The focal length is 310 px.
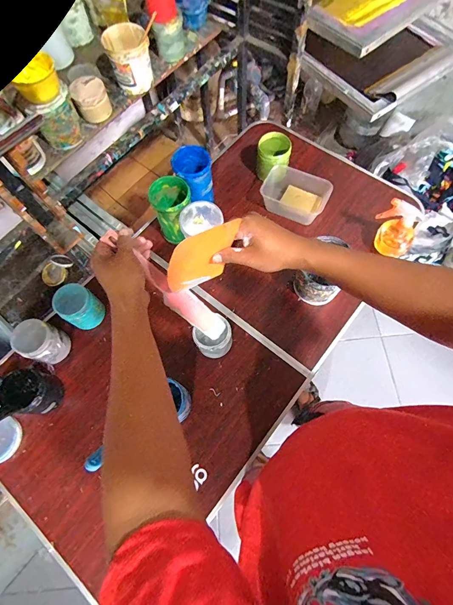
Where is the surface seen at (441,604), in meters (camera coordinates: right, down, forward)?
(0.115, 0.162, 0.168)

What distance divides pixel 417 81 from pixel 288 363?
90.7cm

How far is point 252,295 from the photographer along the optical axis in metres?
0.79

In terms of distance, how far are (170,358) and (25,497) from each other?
0.40m

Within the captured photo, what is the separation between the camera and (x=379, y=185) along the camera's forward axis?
88.8 cm

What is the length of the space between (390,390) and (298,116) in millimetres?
1438

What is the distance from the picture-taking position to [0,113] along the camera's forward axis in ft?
2.42

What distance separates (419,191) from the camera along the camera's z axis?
1.35 m

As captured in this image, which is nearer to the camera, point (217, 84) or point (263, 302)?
point (263, 302)

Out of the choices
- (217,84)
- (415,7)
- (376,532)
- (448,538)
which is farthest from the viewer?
(217,84)

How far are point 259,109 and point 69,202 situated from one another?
3.853 ft

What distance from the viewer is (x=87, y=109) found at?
85.7 cm

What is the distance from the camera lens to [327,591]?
0.615ft

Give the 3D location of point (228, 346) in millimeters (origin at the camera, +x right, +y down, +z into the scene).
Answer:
(5, 105, 741)

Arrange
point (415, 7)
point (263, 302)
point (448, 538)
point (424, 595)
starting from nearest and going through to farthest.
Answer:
point (424, 595) → point (448, 538) → point (263, 302) → point (415, 7)

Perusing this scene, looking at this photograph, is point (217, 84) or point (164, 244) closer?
point (164, 244)

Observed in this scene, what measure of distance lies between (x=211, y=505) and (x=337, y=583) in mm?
524

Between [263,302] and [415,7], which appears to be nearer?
[263,302]

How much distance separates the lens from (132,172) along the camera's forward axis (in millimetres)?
1642

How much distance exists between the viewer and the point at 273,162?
854 millimetres

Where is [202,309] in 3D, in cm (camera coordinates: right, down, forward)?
(-4.0, 1.2, 52.7)

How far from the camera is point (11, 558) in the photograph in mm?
1168

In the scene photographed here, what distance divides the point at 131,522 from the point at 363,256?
1.179ft
